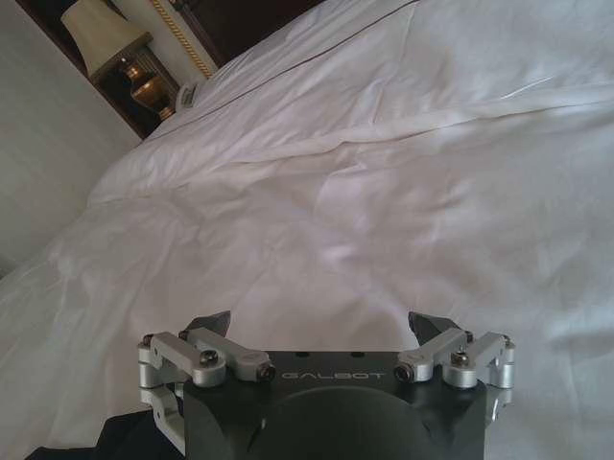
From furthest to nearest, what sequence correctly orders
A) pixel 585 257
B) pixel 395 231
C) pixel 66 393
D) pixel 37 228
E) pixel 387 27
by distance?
pixel 37 228, pixel 387 27, pixel 66 393, pixel 395 231, pixel 585 257

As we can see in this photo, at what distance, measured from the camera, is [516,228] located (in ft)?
0.752

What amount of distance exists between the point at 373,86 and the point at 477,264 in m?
0.269

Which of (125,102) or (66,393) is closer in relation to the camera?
(66,393)

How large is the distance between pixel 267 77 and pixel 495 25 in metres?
0.436

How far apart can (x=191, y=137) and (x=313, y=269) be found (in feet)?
1.965

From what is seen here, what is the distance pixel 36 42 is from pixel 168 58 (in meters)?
1.467

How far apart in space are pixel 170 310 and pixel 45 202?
10.635 ft

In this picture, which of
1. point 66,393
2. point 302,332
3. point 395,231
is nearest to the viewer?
point 302,332

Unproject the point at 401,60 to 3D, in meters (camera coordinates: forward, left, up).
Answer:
(0.412, -0.109, 0.190)

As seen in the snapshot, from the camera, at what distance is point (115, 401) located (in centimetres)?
33.5

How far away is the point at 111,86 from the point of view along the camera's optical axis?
313.5 centimetres

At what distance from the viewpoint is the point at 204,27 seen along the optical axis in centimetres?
186.1

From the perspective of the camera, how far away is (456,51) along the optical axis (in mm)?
357

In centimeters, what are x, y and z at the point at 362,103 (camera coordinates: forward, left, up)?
(42.2, -6.7, 14.6)

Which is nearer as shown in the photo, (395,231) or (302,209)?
(395,231)

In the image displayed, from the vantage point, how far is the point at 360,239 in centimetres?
31.0

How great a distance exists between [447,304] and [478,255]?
0.039m

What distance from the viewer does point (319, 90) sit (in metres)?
0.511

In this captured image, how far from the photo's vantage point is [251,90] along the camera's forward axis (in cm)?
70.6

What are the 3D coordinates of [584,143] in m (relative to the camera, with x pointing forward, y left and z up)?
(0.242, -0.183, 0.058)

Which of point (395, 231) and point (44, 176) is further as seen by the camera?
point (44, 176)

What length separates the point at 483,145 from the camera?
300mm
